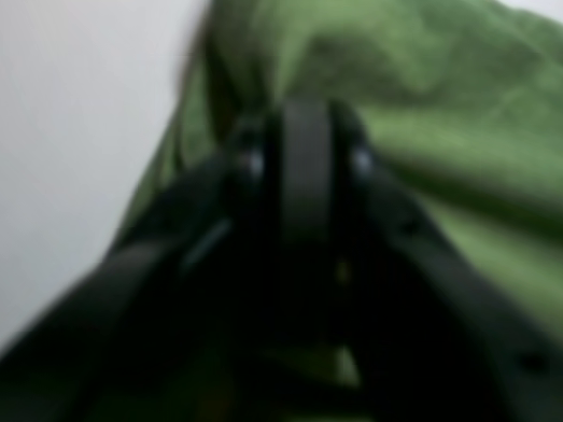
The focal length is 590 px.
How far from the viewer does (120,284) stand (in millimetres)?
73

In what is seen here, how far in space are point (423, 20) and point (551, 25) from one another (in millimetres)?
34

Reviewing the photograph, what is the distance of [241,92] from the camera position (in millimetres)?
132

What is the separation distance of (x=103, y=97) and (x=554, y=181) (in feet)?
0.348

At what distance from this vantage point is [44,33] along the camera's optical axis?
0.139 m

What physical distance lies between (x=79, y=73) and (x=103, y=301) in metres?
0.086

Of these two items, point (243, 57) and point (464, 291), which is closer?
point (464, 291)

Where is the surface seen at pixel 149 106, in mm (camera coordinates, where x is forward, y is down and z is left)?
(137, -25, 31)

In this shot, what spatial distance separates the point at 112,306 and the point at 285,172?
4.2 cm

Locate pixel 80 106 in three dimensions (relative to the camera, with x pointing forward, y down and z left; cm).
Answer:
(13.7, -2.5, 4.7)

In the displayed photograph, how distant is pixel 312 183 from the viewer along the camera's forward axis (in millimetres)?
100

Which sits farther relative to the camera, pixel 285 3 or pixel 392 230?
pixel 285 3

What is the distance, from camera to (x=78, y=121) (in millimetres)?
136

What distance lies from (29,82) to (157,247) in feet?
0.259

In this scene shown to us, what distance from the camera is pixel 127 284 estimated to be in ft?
0.238

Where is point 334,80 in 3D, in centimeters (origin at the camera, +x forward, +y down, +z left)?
(13.1, -3.0, -1.2)

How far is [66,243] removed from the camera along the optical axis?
0.429 ft

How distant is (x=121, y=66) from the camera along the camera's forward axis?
5.46 inches

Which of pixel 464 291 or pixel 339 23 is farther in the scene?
pixel 339 23

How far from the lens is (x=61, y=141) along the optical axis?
13.5 cm
